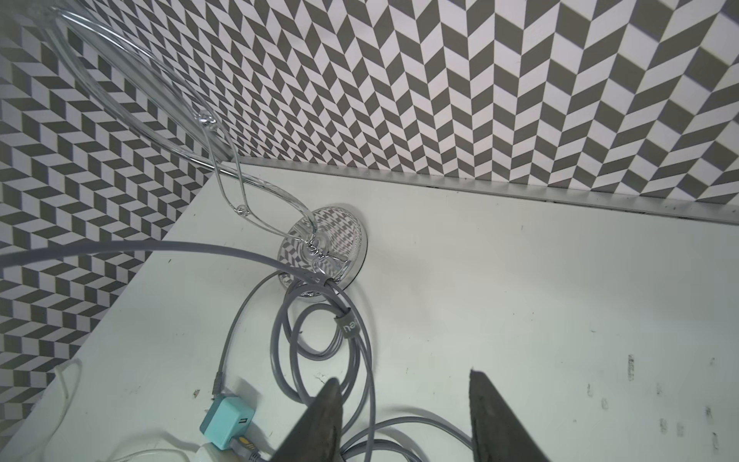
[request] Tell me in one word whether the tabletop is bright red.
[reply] White
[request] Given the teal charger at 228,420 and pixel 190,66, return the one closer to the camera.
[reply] The teal charger at 228,420
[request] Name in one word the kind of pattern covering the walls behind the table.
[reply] Geometric
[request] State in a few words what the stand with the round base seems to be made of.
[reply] Shiny metal
